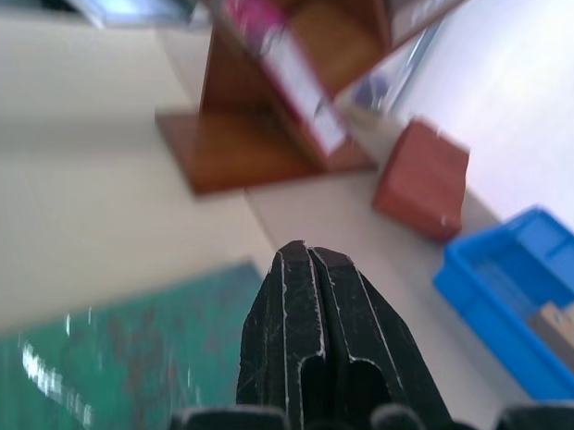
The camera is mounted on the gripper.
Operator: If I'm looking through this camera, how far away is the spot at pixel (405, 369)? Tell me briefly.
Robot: The estimated depth of the spot at pixel (405, 369) from the camera is 0.058 meters.
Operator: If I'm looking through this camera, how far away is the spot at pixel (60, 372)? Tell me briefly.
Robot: The estimated depth of the spot at pixel (60, 372) from the camera is 0.239 meters.
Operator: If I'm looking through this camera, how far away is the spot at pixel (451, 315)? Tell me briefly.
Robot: The estimated depth of the spot at pixel (451, 315) from the camera is 0.425 meters.
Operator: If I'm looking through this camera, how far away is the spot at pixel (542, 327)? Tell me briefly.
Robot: The estimated depth of the spot at pixel (542, 327) from the camera is 0.424 meters.
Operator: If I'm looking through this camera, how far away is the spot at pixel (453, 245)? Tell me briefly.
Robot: The estimated depth of the spot at pixel (453, 245) from the camera is 0.416 meters.
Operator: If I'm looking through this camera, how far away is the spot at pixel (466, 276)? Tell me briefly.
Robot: The estimated depth of the spot at pixel (466, 276) from the camera is 0.402 meters.
